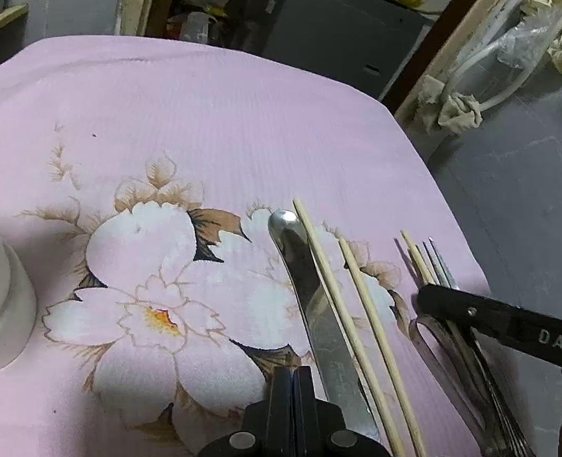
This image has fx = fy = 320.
### Find the depth of the pink floral cloth at (190,127). I need it in cm.
20.8

### depth of pixel (103,200)
I need it in cm.
14.7

### I want to know how far the fork at (463,348) is from the camera. I need it in cm.
16.9

### How far is the steel knife at (321,316) from where the picture was taken, in cm?
15.1

### In this picture, how far from the camera is pixel (447,371), in cm?
15.7

### For this image, is the camera closer to pixel (285,31) or not, when compared with pixel (417,282)? True or false?
False.

